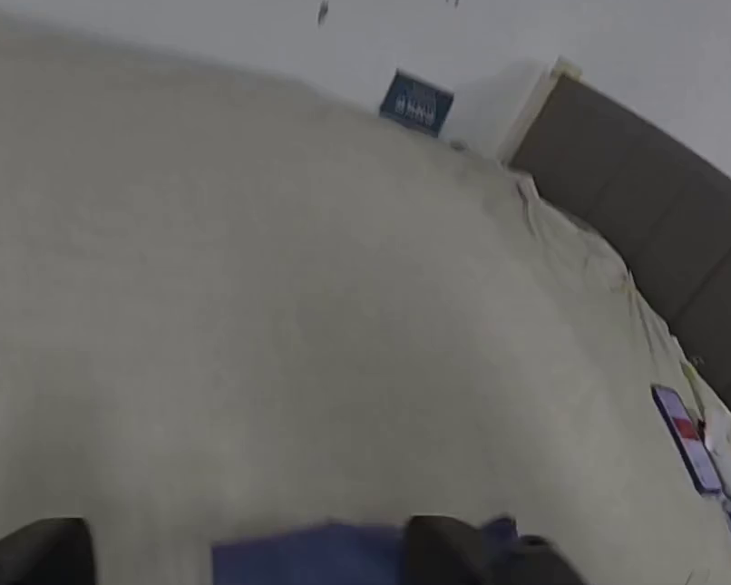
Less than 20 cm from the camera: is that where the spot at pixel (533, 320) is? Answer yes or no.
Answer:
No
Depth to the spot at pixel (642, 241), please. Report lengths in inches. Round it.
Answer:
It's about 36 in away.
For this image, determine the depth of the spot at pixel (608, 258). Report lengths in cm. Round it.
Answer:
It's about 90 cm away.
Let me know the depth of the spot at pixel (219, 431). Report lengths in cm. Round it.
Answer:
It's about 28 cm away.
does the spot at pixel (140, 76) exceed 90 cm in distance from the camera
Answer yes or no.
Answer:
No
